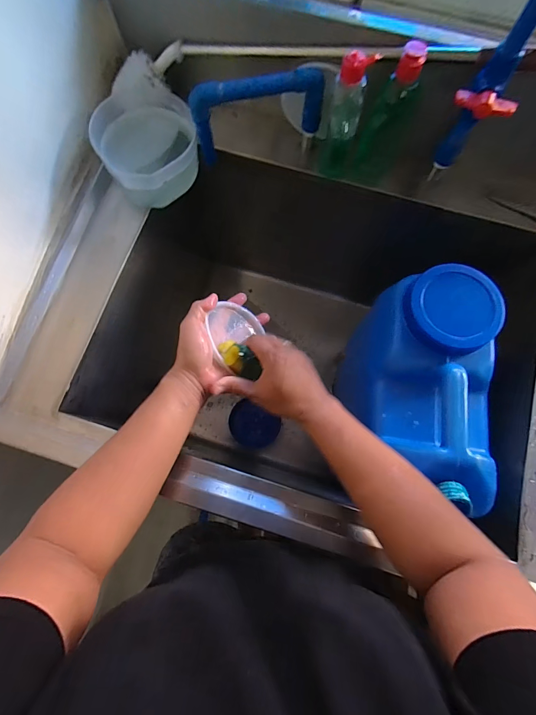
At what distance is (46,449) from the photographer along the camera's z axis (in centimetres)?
42.2

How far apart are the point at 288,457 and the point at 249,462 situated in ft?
0.315

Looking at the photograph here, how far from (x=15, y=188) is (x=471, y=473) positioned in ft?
2.174

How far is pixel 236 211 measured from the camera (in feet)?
2.783

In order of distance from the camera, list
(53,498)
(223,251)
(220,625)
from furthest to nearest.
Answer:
(223,251) → (53,498) → (220,625)

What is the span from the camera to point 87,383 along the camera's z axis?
496mm

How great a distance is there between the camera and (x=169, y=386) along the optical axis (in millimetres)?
385

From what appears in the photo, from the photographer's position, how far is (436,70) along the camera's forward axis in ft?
1.367

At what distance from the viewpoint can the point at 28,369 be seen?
460mm

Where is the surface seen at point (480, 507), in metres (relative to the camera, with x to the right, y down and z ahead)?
(0.258, 0.182, 0.411)

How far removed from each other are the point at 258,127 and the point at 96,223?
0.315m

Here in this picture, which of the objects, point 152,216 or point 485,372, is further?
point 152,216

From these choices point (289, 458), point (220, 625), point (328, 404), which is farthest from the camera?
point (289, 458)

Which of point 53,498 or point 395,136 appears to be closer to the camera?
point 53,498

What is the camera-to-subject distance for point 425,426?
46.0cm

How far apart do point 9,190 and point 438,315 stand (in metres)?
0.568

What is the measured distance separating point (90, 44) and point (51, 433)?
54.3cm

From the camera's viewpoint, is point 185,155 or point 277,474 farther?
point 277,474

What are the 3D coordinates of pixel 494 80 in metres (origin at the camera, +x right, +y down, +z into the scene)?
(0.253, -0.309, 0.379)

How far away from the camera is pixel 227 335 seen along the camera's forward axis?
46.2 cm

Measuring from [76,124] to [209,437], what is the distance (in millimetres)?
639

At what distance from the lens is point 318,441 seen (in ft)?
1.256

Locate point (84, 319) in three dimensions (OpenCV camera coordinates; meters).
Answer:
(-0.259, -0.054, 0.478)
